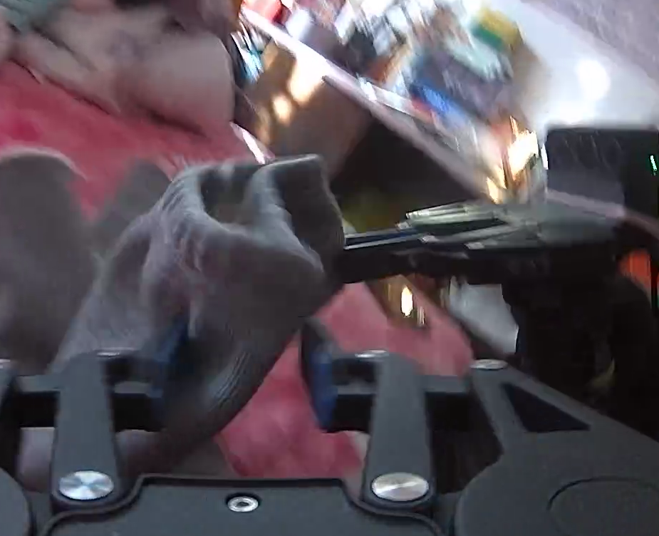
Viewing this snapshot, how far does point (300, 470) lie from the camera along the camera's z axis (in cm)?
29.7

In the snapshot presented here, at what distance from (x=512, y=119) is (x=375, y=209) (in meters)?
0.571

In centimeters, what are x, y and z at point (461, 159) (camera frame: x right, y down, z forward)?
(32.6, -25.6, 124.8)

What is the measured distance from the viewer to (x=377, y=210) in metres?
1.355

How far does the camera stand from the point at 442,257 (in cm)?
21.1

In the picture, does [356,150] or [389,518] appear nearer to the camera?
[389,518]

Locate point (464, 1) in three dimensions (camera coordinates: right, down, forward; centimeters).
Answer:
(48.3, -87.0, 158.8)

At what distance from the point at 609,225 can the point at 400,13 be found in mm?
1608

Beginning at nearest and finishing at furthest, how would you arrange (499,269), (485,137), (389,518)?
(389,518)
(499,269)
(485,137)

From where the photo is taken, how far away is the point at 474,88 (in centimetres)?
152.7

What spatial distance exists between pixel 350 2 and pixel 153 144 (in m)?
1.407

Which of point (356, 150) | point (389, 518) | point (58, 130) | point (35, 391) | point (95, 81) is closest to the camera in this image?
point (389, 518)

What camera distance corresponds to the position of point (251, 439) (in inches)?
11.64

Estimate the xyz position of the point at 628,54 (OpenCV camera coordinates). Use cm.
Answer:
(97.5, -62.4, 138.4)

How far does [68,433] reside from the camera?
6.7 centimetres

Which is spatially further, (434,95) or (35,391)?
(434,95)

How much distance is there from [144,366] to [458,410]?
0.062 metres

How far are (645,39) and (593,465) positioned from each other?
1769 millimetres

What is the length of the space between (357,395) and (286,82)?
54.32 inches

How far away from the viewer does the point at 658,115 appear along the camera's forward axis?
1367 millimetres

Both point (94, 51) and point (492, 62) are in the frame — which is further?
point (492, 62)

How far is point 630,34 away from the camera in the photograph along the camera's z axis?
1371 millimetres

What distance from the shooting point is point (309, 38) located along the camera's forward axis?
155.4 cm
